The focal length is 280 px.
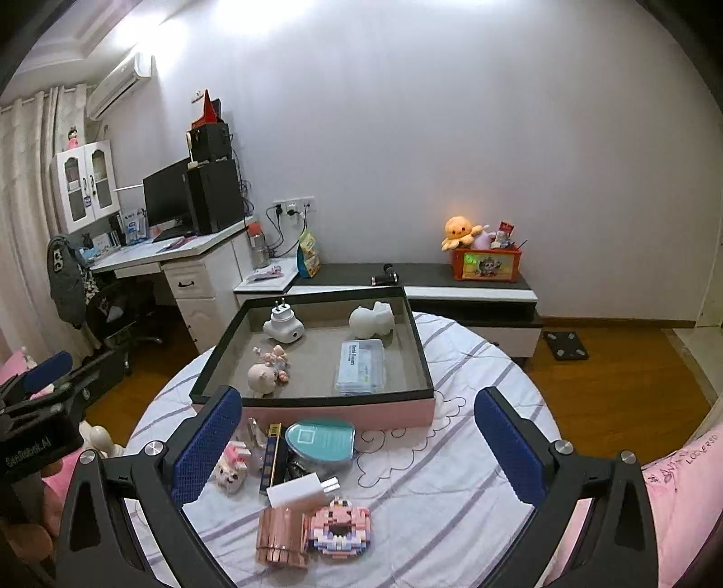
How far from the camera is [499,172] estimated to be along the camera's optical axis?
1146 mm

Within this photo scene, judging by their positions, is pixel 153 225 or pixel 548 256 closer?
pixel 548 256

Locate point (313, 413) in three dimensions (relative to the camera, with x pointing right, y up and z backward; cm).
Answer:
(-4.4, -10.7, -27.4)

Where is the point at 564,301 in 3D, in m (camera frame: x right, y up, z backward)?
(1.306, 0.052, -1.393)

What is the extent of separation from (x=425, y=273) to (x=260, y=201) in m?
1.015

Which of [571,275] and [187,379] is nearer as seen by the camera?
[187,379]

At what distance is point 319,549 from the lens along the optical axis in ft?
0.541

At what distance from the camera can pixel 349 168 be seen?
1.295 metres

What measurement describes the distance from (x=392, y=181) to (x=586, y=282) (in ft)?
4.399

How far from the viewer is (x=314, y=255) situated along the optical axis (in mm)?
1454

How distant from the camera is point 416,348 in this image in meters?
0.354

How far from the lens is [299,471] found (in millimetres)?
248

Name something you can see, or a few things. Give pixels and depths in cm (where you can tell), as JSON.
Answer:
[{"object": "teal heart-shaped case", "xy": [319, 441], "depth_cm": 25.2}, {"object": "pink-sided tray", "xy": [388, 412], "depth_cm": 27.5}, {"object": "white figurine", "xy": [371, 320], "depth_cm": 41.2}, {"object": "low dark cabinet", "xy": [452, 281], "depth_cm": 126.0}, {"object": "clear box", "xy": [361, 367]}, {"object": "white striped cloth", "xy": [452, 474], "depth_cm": 22.9}]

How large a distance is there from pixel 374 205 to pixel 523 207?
799mm

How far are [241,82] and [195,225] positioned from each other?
34.68 inches

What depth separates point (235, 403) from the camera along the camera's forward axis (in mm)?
101

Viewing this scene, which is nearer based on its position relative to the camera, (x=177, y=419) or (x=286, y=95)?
(x=177, y=419)

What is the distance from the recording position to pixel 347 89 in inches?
42.12
